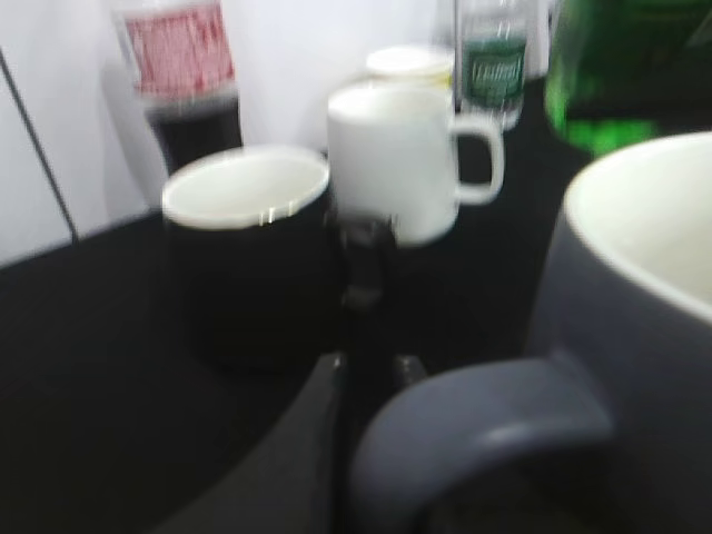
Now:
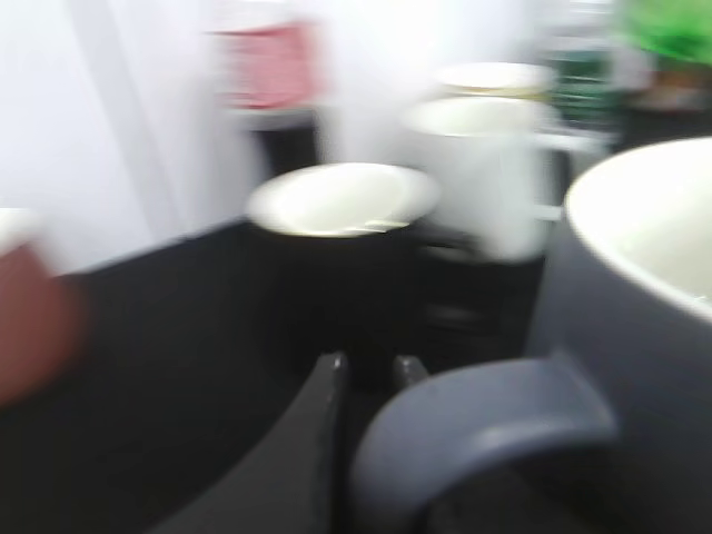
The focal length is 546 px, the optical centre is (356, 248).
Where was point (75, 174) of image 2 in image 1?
out of view
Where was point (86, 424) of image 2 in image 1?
out of view
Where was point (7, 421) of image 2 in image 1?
out of view
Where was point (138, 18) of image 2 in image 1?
out of view
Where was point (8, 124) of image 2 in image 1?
out of view
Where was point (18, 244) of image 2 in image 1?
out of view
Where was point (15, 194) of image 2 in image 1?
out of view
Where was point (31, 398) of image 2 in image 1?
out of view
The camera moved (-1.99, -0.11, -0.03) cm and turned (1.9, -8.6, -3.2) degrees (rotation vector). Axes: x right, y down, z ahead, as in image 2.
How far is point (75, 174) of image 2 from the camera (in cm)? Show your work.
Same point in image 1: out of view, so can't triangulate
Depth ≈ 37.0 cm
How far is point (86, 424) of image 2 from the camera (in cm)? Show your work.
Same point in image 1: out of view, so can't triangulate
Depth ≈ 27.2 cm
